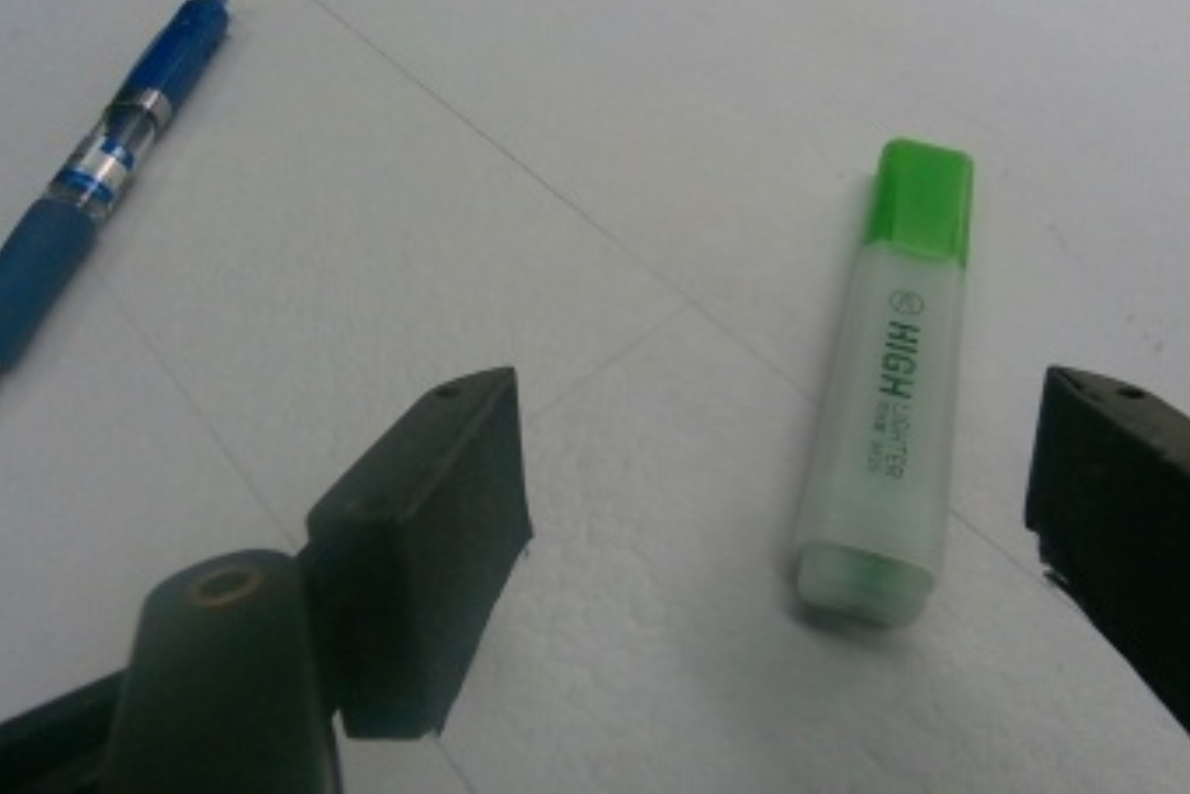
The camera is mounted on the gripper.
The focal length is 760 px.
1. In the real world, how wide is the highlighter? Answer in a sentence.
From the image, the width of the highlighter is estimated at 0.025 meters.
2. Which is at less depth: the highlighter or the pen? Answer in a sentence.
Between the highlighter and the pen, the one more in the foreground is the highlighter.
